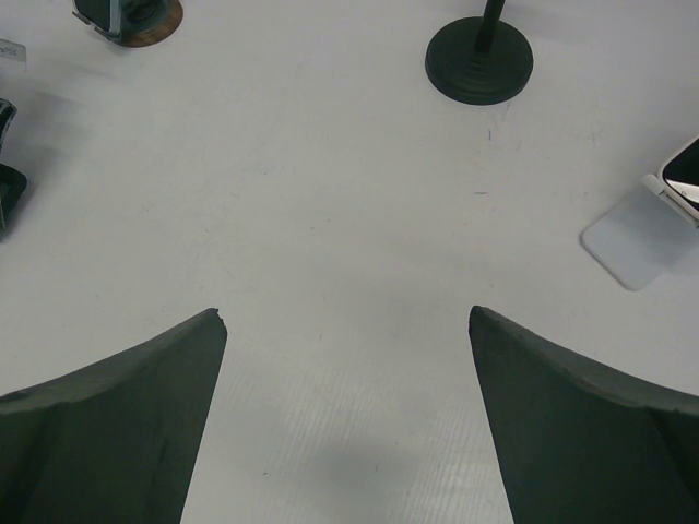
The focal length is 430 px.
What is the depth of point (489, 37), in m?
0.424
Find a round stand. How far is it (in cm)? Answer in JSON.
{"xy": [134, 37], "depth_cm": 48.4}
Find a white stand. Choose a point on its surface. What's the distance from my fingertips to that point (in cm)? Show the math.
Where the fingertips would meet: pixel (346, 318), depth ≈ 14.9 cm
White stand: pixel (647, 234), depth ≈ 36.9 cm
Forward = object depth − fingertip depth = 36.9 − 14.9 = 22.0 cm
Right of the fingertips ≈ 26.1 cm
Down from the fingertips ≈ -4.7 cm
Distance = √(forward² + right² + down²) = √(22.0² + 26.1² + (-4.7)²) = 34.5 cm
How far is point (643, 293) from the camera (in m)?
0.353
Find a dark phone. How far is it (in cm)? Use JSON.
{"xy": [680, 174], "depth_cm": 29.9}
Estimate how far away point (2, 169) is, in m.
0.408
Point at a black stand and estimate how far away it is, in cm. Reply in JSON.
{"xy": [478, 62], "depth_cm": 43.5}
